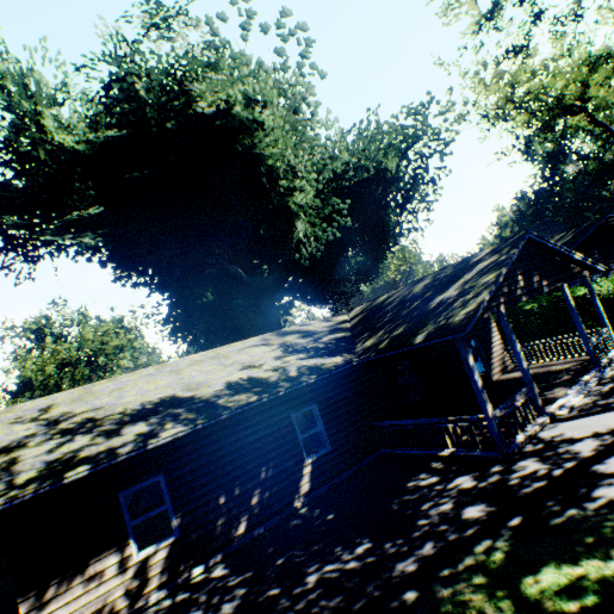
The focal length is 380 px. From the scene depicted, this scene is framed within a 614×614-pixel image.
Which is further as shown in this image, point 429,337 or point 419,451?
point 419,451

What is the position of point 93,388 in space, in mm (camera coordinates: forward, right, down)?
(13975, -7380, 2803)

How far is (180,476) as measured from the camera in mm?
10419

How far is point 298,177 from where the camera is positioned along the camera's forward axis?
18.8m

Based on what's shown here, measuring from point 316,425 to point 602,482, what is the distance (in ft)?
36.7

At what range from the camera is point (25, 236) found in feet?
61.8

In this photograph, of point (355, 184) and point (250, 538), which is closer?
point (250, 538)

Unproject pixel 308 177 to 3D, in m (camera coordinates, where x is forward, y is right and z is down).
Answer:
(18.88, 0.11, -6.50)

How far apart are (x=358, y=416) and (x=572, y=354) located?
36.2 feet

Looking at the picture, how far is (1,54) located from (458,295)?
2513 cm

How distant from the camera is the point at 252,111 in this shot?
18515 mm

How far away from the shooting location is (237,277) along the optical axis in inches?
998

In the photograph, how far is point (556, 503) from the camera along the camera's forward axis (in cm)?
720

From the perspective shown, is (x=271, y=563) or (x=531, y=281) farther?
(x=531, y=281)

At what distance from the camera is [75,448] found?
9.39 m

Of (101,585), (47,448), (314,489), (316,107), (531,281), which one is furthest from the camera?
(316,107)

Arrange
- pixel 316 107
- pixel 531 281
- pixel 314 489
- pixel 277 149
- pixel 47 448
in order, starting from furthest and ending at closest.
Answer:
pixel 316 107 > pixel 277 149 > pixel 531 281 > pixel 314 489 > pixel 47 448

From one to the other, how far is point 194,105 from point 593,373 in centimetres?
2163

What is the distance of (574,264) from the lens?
15.2m

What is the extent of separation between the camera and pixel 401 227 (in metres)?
24.4

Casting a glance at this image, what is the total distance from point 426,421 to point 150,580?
8.26m

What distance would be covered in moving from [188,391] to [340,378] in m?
5.12

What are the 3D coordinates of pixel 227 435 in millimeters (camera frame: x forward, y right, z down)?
(11295, -2255, 3692)
